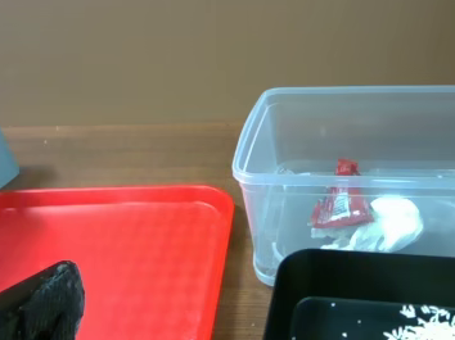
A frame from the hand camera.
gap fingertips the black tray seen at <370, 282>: 239 mm.
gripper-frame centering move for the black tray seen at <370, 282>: Right: 65 mm, then down: 162 mm.
